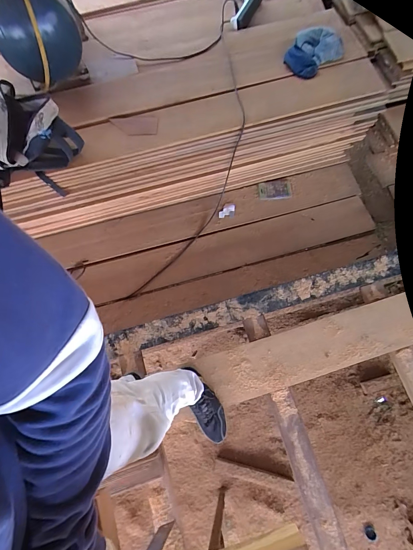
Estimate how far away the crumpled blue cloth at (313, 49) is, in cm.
130.6
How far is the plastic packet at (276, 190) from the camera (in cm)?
147.2
